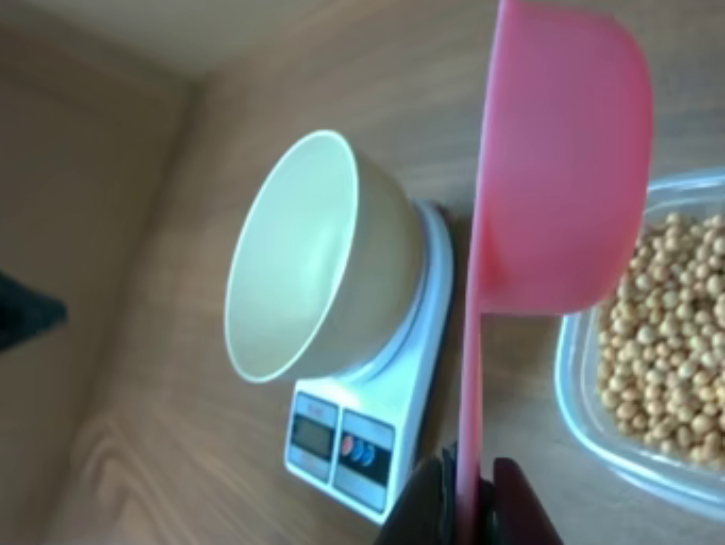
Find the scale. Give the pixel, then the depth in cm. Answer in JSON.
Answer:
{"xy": [356, 431], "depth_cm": 48.2}

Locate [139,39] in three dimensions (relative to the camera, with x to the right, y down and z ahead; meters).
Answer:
(-0.337, -0.360, 1.108)

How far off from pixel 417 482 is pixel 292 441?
1.601ft

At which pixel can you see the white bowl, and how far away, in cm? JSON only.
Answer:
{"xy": [298, 262], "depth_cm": 53.7}

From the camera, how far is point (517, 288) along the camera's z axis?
5.10 inches

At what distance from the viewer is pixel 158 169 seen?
1209mm

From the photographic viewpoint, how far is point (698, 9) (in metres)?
0.350

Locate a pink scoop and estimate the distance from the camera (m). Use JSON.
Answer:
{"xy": [558, 156], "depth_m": 0.125}

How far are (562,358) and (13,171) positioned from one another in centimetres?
103.9

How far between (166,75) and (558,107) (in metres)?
1.178

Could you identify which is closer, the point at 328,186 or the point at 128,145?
the point at 328,186

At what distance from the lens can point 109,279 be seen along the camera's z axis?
1.183 metres

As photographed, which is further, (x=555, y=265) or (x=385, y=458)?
(x=385, y=458)

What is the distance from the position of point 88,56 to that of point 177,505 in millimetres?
738

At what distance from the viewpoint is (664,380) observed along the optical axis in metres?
0.250

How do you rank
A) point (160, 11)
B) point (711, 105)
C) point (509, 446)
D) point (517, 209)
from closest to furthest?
point (517, 209), point (711, 105), point (509, 446), point (160, 11)

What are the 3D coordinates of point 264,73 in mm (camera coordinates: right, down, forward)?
(-126, -265, 935)

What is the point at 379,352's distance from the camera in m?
0.443

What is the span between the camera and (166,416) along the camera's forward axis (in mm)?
862

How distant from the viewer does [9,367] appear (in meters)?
1.124
